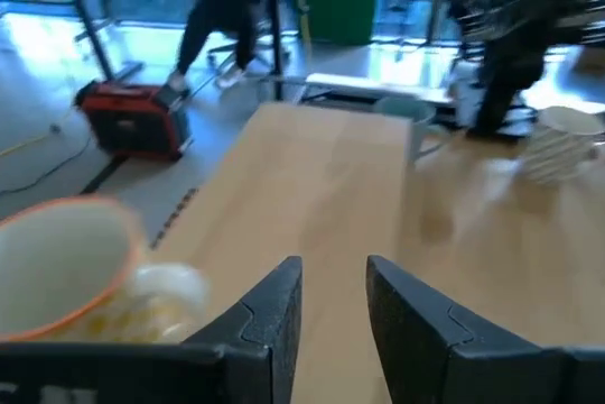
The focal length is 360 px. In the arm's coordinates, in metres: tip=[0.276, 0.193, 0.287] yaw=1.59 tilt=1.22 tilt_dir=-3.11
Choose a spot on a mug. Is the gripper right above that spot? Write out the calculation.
Mug: pixel (44, 269)
Where the gripper would land: below the picture
Error right in the picture ≈ -0.145 m
Error up in the picture ≈ 0.050 m
Picture right, in the arm's axes = (cos(yaw), sin(yaw)) = (cos(1.59), sin(1.59)) = (-0.019, 1.000)
Picture up, in the arm's axes = (-sin(yaw), cos(yaw)) = (-1.000, -0.019)
Move = error right × picture right + error up × picture up = -0.145 × (-0.019, 1.000) + 0.050 × (-1.000, -0.019) = (-0.047, -0.146) m
New position = tip + move = (0.276, 0.193) + (-0.047, -0.146) = (0.229, 0.047) m
Length of the move = √((-0.047)² + (-0.146)²) = 0.153 m
Lined up (within 0.02 m)? 0.153 ≥ 0.02, so no
